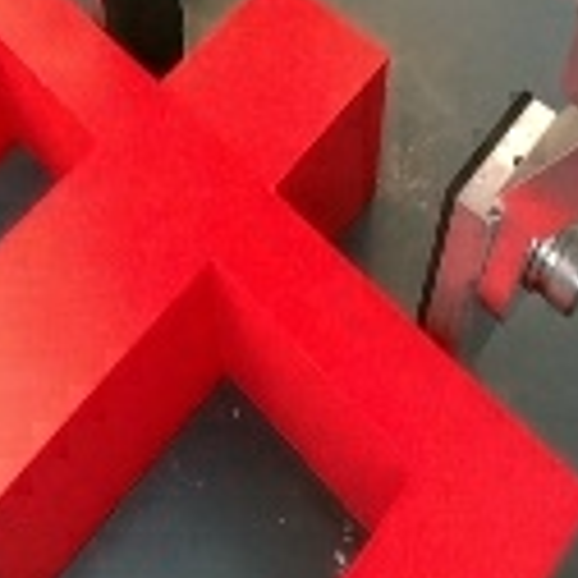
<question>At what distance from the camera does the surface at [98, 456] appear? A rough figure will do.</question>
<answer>12 centimetres</answer>
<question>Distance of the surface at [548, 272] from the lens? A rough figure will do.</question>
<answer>11 centimetres</answer>
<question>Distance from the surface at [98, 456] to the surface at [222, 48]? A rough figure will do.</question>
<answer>7 centimetres</answer>
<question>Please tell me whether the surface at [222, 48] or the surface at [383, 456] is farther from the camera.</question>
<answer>The surface at [222, 48]</answer>
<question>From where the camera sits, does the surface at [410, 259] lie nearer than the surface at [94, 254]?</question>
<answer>No</answer>
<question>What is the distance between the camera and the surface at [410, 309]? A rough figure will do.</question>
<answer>15 centimetres</answer>
